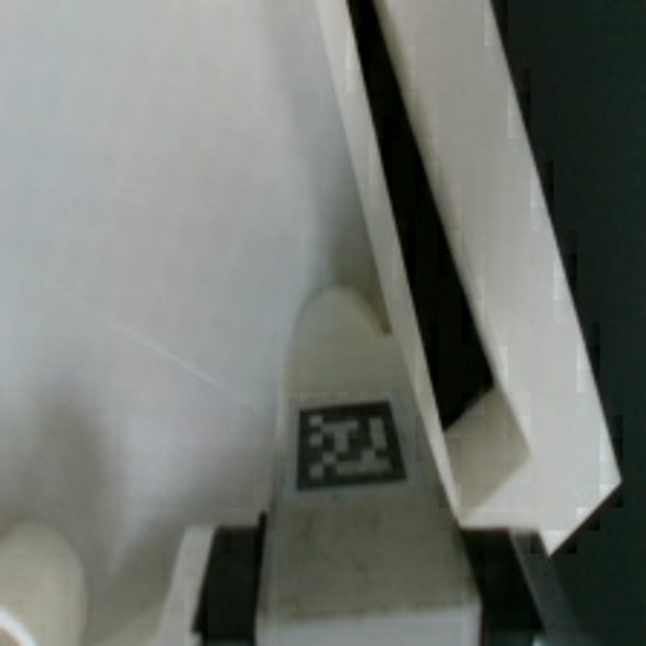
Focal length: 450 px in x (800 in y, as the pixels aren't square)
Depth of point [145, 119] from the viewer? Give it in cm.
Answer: 13.5 cm
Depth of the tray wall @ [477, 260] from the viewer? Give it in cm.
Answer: 11.7 cm
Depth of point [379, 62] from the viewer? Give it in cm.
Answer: 13.1 cm
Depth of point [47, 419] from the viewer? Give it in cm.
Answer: 12.8 cm
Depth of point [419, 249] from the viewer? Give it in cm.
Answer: 14.1 cm
